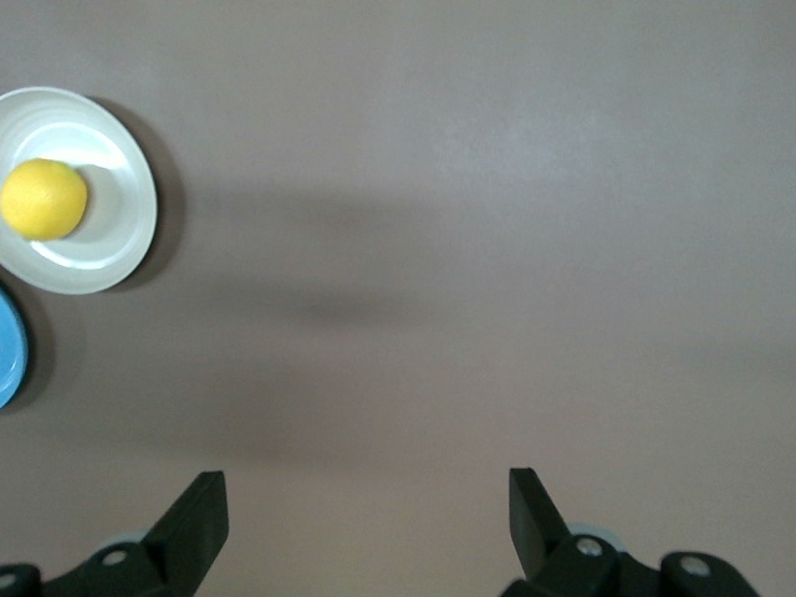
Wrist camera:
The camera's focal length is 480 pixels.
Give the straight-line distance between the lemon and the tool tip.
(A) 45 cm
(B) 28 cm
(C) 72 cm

A

